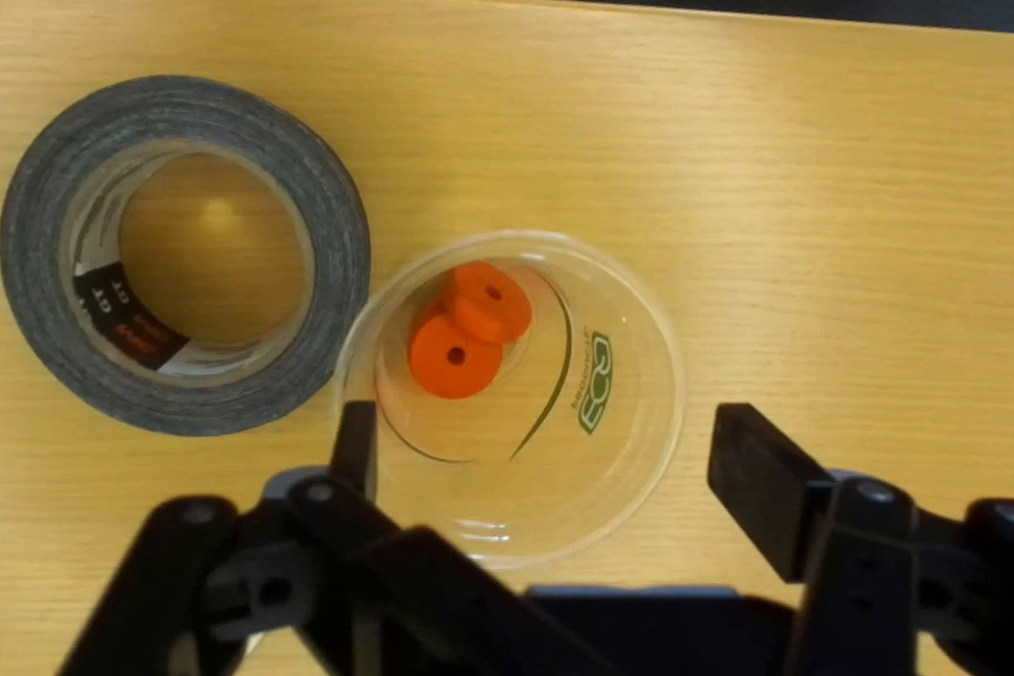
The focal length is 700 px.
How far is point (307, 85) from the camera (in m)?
0.265
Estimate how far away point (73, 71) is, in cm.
26.0
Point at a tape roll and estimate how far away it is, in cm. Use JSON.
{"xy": [182, 385], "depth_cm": 24.2}
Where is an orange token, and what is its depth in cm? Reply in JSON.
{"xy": [454, 359], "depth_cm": 26.8}
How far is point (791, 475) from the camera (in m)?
0.128
